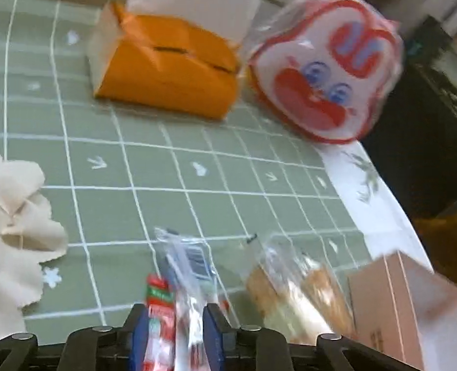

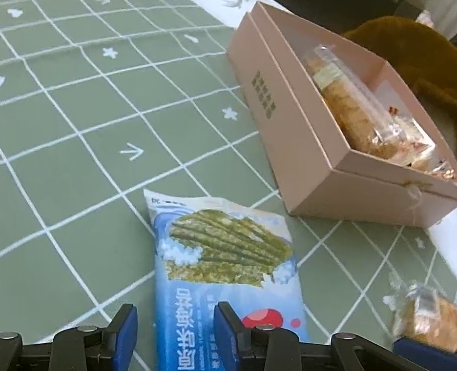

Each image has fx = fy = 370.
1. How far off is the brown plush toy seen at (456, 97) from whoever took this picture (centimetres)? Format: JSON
{"answer_cm": 67.2}
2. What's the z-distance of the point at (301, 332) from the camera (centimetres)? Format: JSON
{"answer_cm": 18.6}
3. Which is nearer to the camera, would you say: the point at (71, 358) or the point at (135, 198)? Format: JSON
{"answer": "point at (71, 358)"}
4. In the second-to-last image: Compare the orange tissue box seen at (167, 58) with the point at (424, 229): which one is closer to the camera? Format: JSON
{"answer": "orange tissue box seen at (167, 58)"}
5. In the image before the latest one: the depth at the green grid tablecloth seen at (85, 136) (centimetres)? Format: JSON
{"answer_cm": 29.4}
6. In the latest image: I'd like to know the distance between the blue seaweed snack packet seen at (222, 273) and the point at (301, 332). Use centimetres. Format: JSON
{"answer_cm": 5.6}
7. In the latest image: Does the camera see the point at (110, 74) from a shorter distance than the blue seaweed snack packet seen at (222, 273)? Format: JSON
{"answer": false}
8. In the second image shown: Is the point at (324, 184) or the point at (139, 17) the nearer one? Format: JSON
{"answer": "point at (324, 184)"}
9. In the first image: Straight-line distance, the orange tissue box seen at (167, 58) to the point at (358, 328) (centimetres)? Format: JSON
{"answer_cm": 32.8}
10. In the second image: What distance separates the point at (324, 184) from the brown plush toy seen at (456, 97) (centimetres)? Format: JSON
{"answer_cm": 65.2}
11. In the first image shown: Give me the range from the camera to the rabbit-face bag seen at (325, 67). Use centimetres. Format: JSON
{"answer_cm": 45.8}
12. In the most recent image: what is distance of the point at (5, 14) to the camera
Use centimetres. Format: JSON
{"answer_cm": 26.4}
